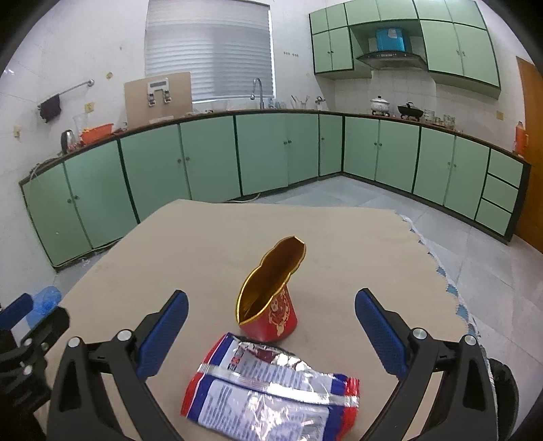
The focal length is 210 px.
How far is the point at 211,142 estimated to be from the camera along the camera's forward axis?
54.67 inches

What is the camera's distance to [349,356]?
150 mm

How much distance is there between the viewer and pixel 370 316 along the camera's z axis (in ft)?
0.29

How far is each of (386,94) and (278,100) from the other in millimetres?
1378

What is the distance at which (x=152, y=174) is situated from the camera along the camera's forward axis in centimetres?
122.5

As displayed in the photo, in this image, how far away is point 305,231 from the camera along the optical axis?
13.12 inches

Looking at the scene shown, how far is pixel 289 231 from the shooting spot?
0.34 m

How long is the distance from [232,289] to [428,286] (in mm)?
243

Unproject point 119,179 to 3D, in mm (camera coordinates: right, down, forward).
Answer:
(-1021, -345, 1087)

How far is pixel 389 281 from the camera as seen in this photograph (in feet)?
0.72

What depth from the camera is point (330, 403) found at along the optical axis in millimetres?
108

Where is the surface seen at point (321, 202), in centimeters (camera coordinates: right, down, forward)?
(41.1, -24.5, 170.5)

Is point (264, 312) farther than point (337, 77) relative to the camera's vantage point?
No

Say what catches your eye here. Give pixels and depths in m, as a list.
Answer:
- beige table (203, 244): 0.318 m

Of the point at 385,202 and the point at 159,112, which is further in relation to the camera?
the point at 385,202

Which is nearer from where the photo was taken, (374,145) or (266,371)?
(266,371)

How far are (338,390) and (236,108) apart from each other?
1777 millimetres

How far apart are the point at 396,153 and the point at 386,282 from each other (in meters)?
2.04
